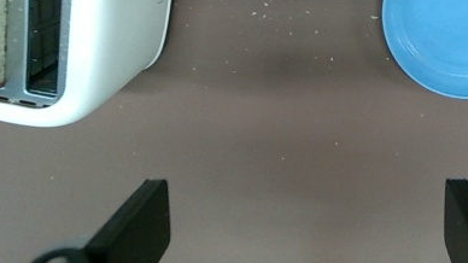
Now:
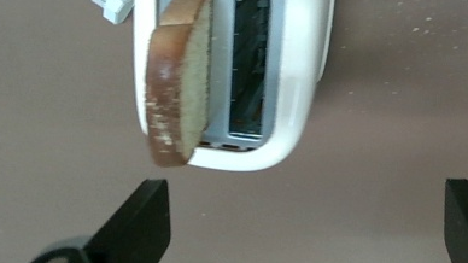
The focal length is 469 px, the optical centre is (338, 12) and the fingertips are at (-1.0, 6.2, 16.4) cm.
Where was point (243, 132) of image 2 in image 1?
[43, 90]
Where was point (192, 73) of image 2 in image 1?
out of view
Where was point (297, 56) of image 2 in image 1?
[90, 23]
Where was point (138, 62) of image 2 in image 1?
out of view
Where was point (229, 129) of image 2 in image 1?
[27, 86]
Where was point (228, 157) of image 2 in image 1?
[23, 112]
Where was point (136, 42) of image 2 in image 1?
out of view
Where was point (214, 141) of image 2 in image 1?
[11, 97]
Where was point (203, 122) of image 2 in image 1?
out of view
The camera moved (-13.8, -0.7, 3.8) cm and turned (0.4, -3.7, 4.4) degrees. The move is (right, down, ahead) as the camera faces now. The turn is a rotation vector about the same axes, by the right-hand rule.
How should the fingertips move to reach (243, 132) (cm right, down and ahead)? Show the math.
Same point in image 1: (43, 90)
Lens distortion: small
Corrected for the turn = (43, 90) rotated by (-0.4, 3.7, -4.4) degrees = (90, 111)
Shift in x = 90 - 243 = -153 px
Pixels from centre = 90 - 338 = -248 px
Depth = (focal length * move right - pixels from centre * move ahead) / shift = (469 * (-13.8) - (-248) * 3.8) / (-153) = (-6472.2 - (-942.4)) / (-153) = -5529.8 / (-153) = 36.1 cm
Right of the camera = (x - centre x) * depth / focal length = (243 - 338) * 36.1 / 469 = -7.3 cm
Down from the camera = (y - centre y) * depth / focal length = (132 - 12) * 36.1 / 469 = 9.2 cm
From the fingertips = (right, down, depth) - fingertips = (-7.3, 9.2, 36.1) - (-1.0, 6.2, 16.4) = (-6.3, 3.0, 19.7) cm
Is that point where the fingertips would close? no
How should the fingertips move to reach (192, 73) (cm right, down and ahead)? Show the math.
Same point in image 1: out of view, so can't triangulate
Depth ≈ 28.5 cm
Right of the camera = (x - centre x) * depth / focal length = (192 - 338) * 28.5 / 469 = -8.9 cm
Down from the camera = (y - centre y) * depth / focal length = (73 - 12) * 28.5 / 469 = 3.7 cm
From the fingertips = (right, down, depth) - fingertips = (-8.9, 3.7, 28.5) - (-1.0, 6.2, 16.4) = (-7.9, -2.5, 12.1) cm
Is that point where the fingertips would close? no
